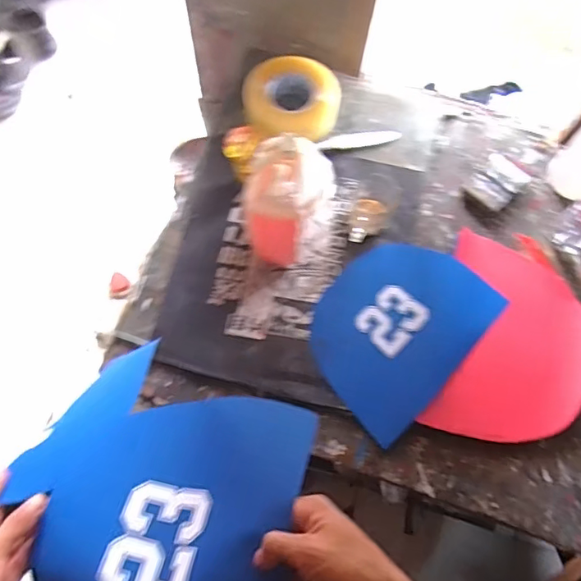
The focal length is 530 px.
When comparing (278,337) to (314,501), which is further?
(278,337)

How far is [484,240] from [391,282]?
17.0 cm

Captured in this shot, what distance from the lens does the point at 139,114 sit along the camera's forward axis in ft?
6.41

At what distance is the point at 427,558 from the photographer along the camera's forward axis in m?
1.28

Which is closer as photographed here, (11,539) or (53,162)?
(11,539)

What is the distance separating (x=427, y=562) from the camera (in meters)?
1.28

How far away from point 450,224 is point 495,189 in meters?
0.10

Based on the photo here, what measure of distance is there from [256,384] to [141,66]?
1541 millimetres

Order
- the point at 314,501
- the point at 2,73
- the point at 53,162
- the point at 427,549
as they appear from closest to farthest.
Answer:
the point at 314,501 → the point at 427,549 → the point at 2,73 → the point at 53,162

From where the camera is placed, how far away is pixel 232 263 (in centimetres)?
82.6

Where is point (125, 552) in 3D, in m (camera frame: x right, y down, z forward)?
(-0.141, 0.225, 0.453)

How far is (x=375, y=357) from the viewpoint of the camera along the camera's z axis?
2.615ft

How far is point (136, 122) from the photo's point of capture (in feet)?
6.42

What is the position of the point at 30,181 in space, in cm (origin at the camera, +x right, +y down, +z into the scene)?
(-89.3, -37.4, 181.6)

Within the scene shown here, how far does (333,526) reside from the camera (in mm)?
423

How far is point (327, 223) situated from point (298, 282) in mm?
116

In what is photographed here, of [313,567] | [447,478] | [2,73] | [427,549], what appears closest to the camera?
[313,567]

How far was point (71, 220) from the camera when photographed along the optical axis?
194.0 centimetres

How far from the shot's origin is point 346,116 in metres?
0.95

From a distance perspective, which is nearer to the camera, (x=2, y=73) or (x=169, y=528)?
(x=169, y=528)

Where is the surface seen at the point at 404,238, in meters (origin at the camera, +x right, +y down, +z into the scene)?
(0.193, -0.088, 0.890)

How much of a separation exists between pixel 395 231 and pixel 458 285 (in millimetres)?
140

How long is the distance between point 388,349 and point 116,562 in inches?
18.95
